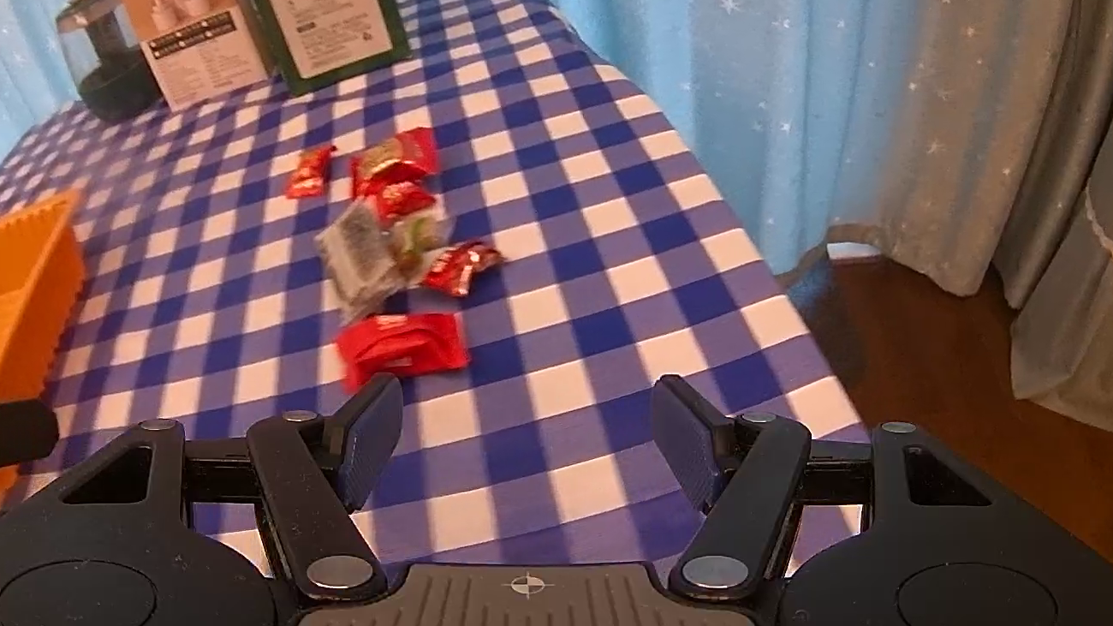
Side to side, the width of the red packet at (401, 346) is about 1.3 inches.
At its longest, the red packet at (401, 346) measures roughly 2.5 inches.
The photo places the red packet at (401, 346) at a depth of 12.2 inches.
